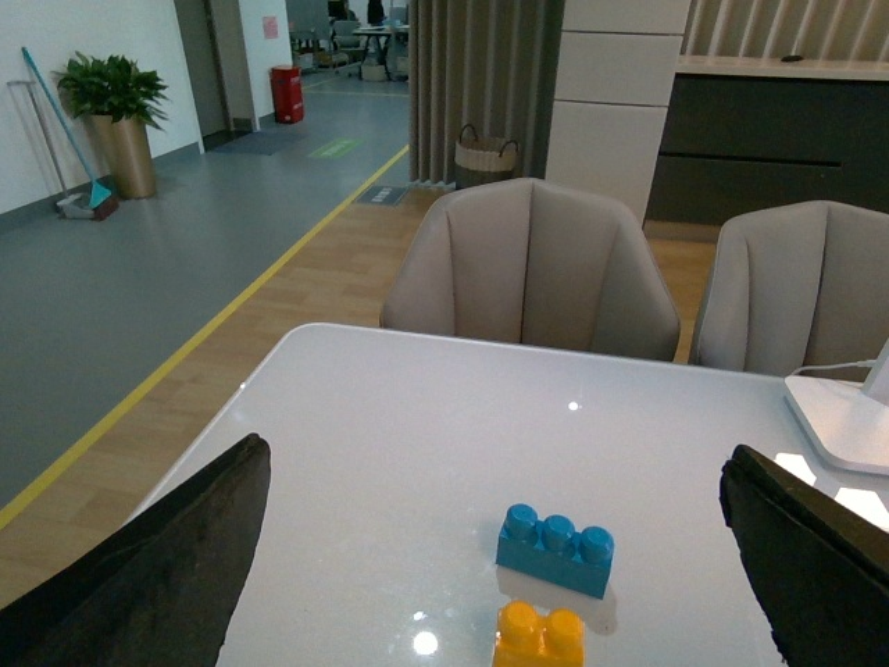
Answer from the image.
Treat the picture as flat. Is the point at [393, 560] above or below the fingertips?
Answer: below
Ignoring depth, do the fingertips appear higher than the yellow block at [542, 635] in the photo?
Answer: yes
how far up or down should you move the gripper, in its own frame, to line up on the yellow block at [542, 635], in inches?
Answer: down 11.7
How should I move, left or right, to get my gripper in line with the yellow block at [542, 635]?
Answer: right
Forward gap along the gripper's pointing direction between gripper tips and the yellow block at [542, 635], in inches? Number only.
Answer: 5.9
